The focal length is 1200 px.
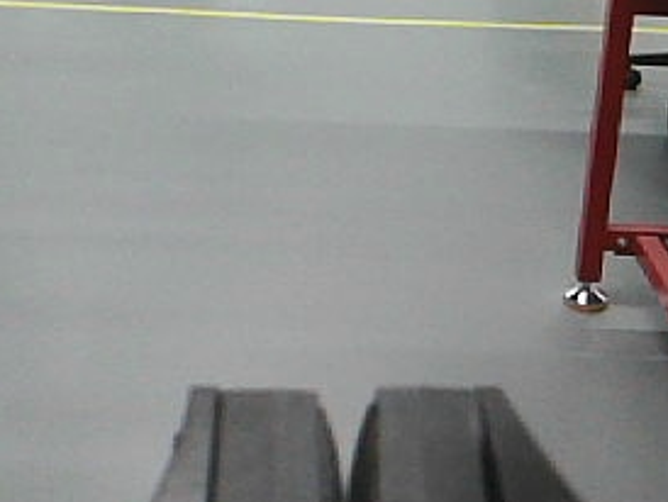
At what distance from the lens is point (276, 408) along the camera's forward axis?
11.5 centimetres

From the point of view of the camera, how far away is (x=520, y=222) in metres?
2.439

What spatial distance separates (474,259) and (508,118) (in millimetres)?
825

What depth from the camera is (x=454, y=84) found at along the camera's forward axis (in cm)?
325.4

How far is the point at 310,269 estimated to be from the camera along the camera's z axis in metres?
2.209

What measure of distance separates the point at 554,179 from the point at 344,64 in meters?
0.919

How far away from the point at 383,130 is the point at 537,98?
0.506m

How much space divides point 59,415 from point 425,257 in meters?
0.798

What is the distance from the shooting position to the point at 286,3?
12.968 ft

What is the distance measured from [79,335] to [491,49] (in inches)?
77.16

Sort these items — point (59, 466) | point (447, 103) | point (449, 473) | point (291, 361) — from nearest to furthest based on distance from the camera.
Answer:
point (449, 473)
point (59, 466)
point (291, 361)
point (447, 103)

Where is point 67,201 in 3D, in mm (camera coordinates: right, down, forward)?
(-535, -101, 2433)

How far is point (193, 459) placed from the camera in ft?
0.346

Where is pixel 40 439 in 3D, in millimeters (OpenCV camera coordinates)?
(-406, 260, 1711)

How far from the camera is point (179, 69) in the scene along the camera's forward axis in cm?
325.3

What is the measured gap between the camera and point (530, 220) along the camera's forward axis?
2.454 meters

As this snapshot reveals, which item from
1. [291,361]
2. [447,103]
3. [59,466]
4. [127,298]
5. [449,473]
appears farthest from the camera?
[447,103]

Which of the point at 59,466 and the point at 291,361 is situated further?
the point at 291,361

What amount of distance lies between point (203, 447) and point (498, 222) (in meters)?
2.356

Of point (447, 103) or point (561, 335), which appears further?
point (447, 103)

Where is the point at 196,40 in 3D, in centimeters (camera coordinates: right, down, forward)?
(-40.5, -62.2, 352.4)

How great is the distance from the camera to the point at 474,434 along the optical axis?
106 mm

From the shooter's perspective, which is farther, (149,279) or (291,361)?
(149,279)
